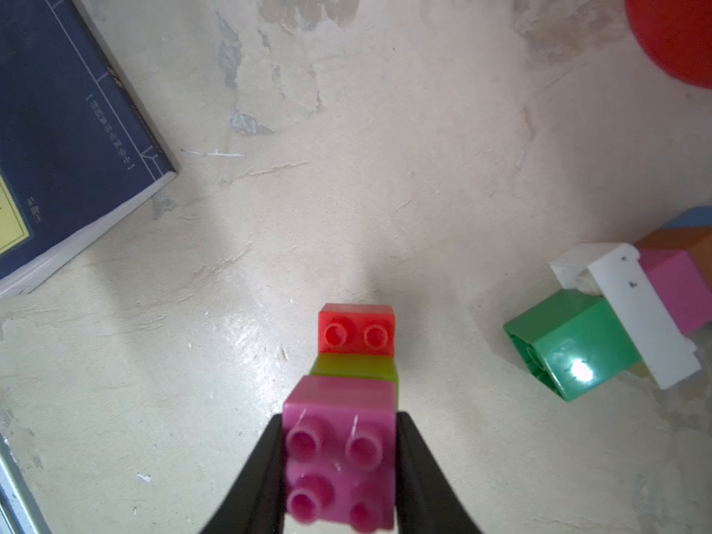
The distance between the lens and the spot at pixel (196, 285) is 7.3 in.
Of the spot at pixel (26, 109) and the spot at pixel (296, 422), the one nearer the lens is the spot at pixel (296, 422).
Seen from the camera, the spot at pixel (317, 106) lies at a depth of 6.9 in.
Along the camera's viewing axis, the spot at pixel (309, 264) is 7.1 in out.
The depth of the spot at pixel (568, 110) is 6.8 in.
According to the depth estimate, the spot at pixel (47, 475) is 7.7 in from the camera.
